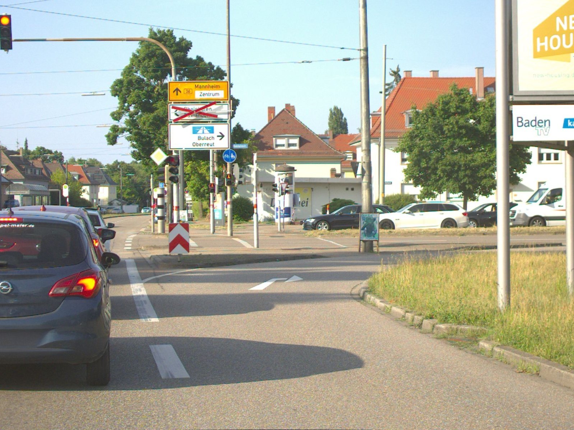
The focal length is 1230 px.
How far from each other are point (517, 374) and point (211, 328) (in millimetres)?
5071

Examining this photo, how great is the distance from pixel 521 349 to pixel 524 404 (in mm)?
2761

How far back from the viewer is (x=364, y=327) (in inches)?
632

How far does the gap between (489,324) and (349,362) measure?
320 cm

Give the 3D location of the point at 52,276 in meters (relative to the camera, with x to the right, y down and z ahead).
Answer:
(-1.88, 0.49, 9.86)

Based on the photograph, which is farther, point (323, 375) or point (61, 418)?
point (323, 375)

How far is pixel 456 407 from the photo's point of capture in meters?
9.69

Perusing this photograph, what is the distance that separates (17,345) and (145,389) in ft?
4.01

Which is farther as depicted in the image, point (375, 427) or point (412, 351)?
point (412, 351)

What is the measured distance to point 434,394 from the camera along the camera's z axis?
10177 mm

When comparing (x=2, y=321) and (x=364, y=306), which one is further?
(x=364, y=306)

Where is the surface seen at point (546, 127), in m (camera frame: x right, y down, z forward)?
(3.32, -1.12, 15.73)

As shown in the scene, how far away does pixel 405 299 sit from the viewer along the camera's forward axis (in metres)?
18.7

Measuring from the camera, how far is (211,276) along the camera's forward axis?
26606 millimetres

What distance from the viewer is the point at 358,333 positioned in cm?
1509

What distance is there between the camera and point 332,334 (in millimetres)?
15033

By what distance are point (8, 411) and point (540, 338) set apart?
6.01m

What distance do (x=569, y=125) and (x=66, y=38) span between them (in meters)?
26.6

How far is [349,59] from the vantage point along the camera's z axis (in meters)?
39.3

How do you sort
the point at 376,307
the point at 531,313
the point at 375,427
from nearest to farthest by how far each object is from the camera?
the point at 375,427
the point at 531,313
the point at 376,307

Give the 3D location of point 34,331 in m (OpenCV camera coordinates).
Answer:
(-2.00, 0.92, 9.71)

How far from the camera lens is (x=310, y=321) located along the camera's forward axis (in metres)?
16.6

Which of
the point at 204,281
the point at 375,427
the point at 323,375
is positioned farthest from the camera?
the point at 204,281
